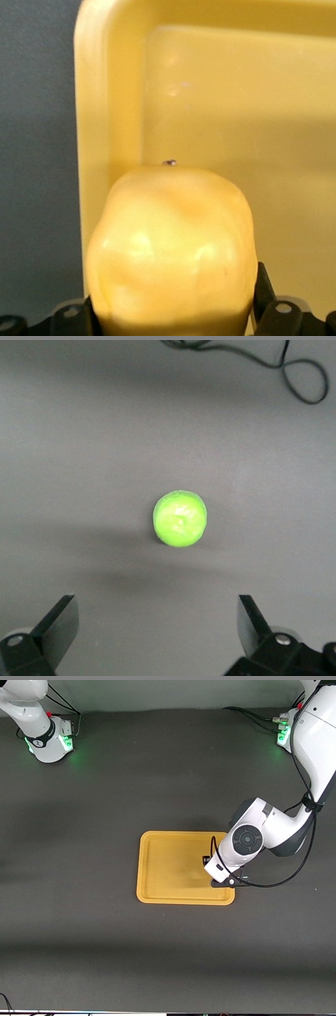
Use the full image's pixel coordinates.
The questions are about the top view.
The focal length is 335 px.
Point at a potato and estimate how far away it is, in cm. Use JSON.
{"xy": [171, 254], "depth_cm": 11.1}
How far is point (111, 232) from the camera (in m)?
0.115
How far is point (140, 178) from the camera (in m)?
0.131
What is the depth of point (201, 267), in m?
0.112
